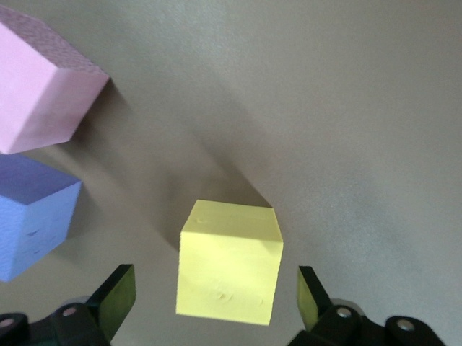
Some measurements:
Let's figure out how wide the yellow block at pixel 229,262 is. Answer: 62 mm wide.
